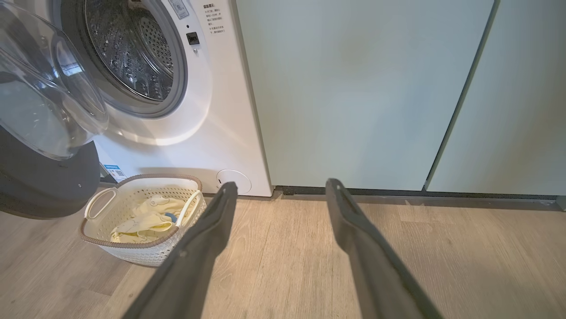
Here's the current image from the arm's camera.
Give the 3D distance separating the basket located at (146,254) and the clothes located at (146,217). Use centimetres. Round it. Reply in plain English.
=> Measured in 3D, the distance from the basket located at (146,254) to the clothes located at (146,217) is 10 cm.
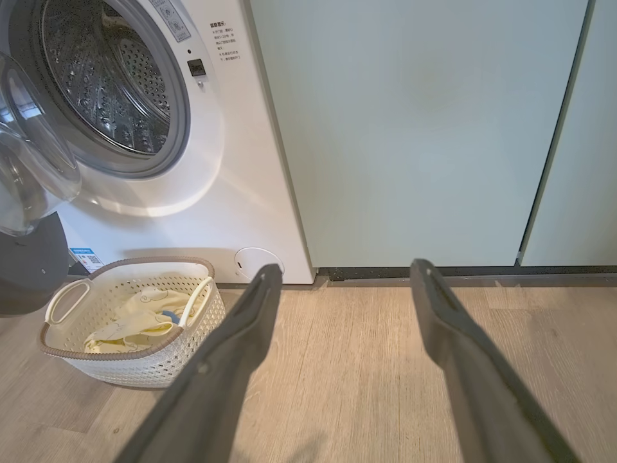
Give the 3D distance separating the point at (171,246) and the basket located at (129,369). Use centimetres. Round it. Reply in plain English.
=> Measured in 3D, the distance from the point at (171,246) to the basket located at (129,369) is 27 cm.
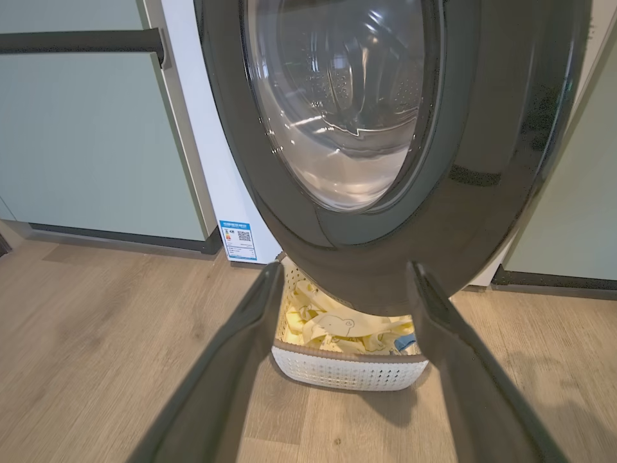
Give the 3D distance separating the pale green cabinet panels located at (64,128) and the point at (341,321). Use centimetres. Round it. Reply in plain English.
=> Measured in 3D, the distance from the pale green cabinet panels located at (64,128) to the point at (341,321) is 61 cm.
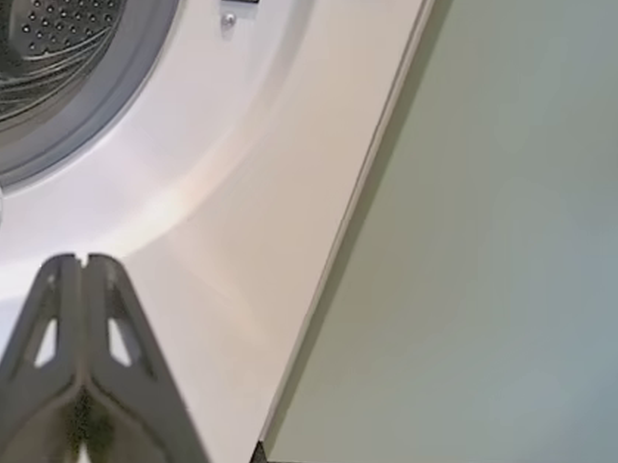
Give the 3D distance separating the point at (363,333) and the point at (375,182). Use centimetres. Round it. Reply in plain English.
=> Measured in 3D, the distance from the point at (363,333) to the point at (375,182) is 14 cm.
